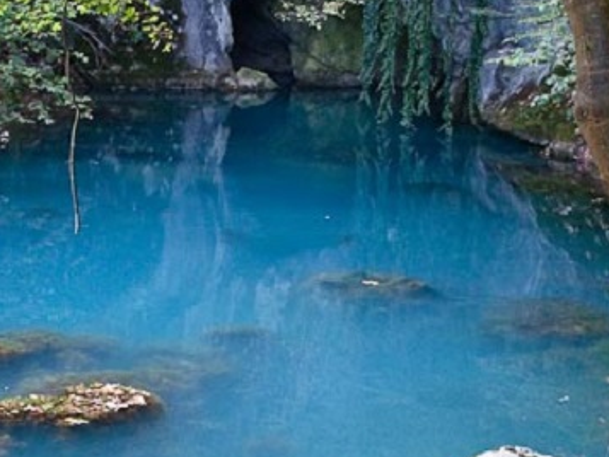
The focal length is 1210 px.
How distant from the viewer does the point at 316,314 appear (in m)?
10.7

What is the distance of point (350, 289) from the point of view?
11.4 m

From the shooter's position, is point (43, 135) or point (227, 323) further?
point (43, 135)

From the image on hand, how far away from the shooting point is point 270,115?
21130 mm

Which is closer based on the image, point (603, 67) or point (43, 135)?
point (603, 67)

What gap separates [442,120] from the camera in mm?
20150

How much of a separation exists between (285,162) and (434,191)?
2591mm

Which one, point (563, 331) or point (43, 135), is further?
point (43, 135)

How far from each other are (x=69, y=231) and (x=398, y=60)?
29.2ft

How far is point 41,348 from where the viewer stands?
9.20 meters

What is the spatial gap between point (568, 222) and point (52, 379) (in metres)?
7.17

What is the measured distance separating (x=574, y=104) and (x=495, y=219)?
463 inches

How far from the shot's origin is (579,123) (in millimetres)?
2601

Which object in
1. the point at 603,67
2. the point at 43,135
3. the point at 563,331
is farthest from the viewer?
the point at 43,135

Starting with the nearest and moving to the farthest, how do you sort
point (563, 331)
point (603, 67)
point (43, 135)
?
point (603, 67)
point (563, 331)
point (43, 135)

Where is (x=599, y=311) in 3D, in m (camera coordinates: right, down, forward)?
(2.49, 0.72, 10.72)

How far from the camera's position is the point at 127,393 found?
8.23 m

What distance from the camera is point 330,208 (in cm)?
1469

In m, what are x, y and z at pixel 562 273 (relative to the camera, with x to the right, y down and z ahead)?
(2.43, 0.44, 11.98)

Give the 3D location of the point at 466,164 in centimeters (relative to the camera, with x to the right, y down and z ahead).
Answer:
(221, -88, 1732)

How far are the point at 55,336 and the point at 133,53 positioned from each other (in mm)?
13257

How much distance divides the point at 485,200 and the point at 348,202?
1652 millimetres

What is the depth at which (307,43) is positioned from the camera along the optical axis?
24169 mm
